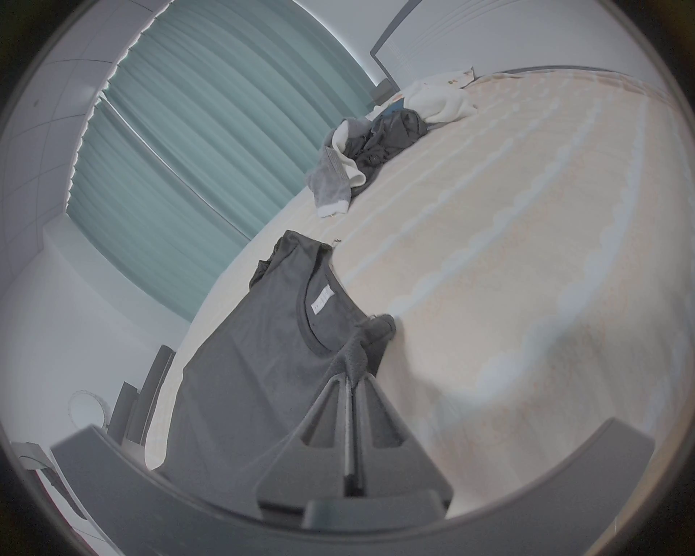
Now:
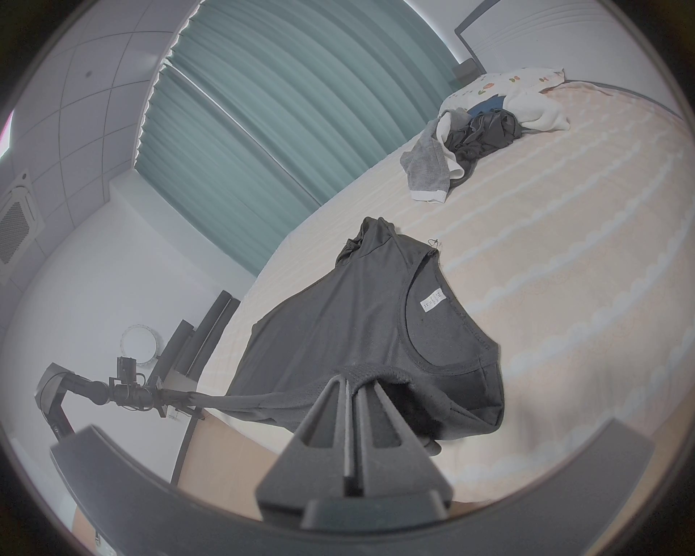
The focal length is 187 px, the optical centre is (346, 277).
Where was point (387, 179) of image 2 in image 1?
[304, 202]
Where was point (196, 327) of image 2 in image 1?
[139, 389]
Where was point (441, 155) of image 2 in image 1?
[338, 163]
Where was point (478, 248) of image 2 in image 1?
[377, 251]
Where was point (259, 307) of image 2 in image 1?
[187, 359]
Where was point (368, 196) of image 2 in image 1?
[286, 223]
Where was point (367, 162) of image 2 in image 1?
[293, 191]
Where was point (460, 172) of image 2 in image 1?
[362, 178]
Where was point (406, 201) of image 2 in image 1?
[314, 220]
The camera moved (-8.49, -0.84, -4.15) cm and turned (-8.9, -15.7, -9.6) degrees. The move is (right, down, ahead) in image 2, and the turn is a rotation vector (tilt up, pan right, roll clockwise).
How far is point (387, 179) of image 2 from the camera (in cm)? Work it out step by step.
Same point in image 1: (304, 202)
Lens distortion: too large to triangulate
Estimated depth: about 69.1 cm
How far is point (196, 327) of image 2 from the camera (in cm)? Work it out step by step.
Same point in image 1: (139, 389)
Lens distortion: too large to triangulate
Estimated depth: about 185.8 cm
